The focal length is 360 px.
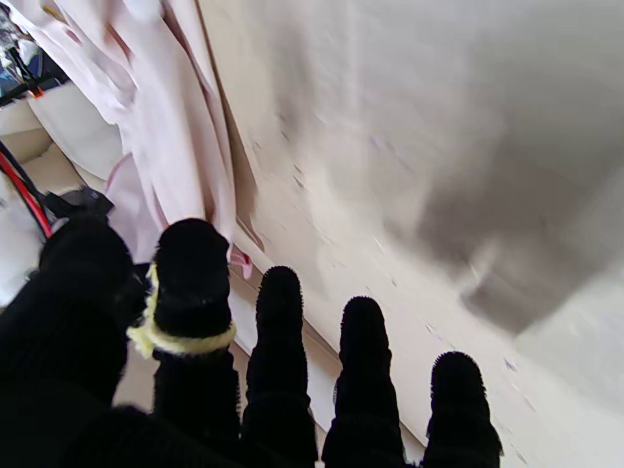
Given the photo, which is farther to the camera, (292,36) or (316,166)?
(316,166)

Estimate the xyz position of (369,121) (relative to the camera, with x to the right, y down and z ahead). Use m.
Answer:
(0.021, -0.041, 0.133)

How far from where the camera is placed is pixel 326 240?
0.832ft

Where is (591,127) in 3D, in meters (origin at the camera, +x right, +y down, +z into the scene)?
(0.058, -0.022, 0.078)

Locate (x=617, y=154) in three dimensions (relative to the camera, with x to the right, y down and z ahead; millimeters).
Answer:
(63, -17, 77)

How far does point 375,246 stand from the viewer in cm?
19.5

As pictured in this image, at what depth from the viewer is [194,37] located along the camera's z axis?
19.1 centimetres

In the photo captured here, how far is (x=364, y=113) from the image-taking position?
132 mm

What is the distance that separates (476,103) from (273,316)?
9.0cm

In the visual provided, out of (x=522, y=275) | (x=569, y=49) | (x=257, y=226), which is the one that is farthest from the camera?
(x=257, y=226)

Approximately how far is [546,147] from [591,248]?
0.101 feet

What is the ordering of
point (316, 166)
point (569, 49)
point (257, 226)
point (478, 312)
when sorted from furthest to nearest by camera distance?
point (257, 226)
point (316, 166)
point (478, 312)
point (569, 49)

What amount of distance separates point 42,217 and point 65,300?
232 mm

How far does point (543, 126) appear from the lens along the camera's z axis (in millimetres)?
85

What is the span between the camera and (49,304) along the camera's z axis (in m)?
0.058

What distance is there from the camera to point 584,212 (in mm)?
91

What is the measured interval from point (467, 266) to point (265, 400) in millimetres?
91

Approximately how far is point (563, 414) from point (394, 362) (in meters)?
0.176

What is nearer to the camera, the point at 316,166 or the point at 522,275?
the point at 522,275

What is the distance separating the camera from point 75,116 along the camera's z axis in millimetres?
865

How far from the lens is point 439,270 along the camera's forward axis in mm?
160

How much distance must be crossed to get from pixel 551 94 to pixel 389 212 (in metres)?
0.086

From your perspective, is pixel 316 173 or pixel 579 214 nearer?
pixel 579 214
